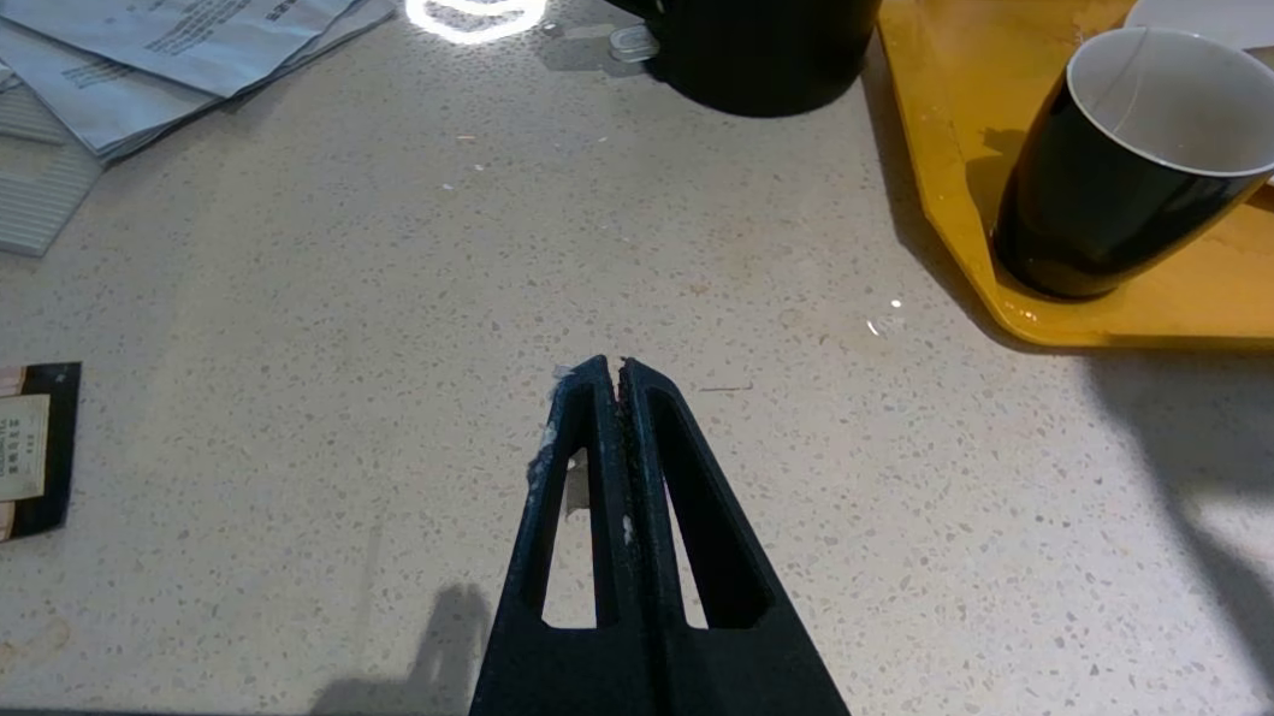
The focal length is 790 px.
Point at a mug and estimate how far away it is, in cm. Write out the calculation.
Position in the image: (1169, 125)
Edge pixels: (1060, 78), (1197, 235)
Size in the image = √((1197 - 1060)² + (235 - 78)²) = 208 px
Real size ≈ 8.8 cm
Distance = focal length × real size / size in the image = 790 × 8.8 / 208 = 33.4 cm
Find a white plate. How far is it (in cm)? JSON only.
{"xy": [1222, 19], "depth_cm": 47.7}
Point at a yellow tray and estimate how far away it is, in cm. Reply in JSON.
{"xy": [982, 35], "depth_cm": 48.8}
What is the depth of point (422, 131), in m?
0.452
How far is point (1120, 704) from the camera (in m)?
0.302
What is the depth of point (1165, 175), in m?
0.305
